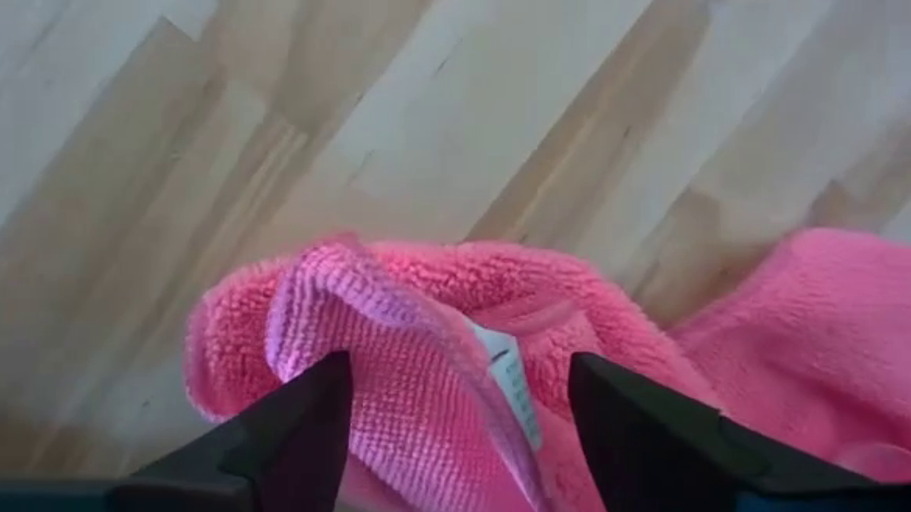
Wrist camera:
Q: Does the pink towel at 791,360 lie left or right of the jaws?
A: right
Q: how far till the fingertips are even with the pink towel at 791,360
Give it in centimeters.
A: 3.7 cm
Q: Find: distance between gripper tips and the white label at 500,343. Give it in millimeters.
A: 10 mm
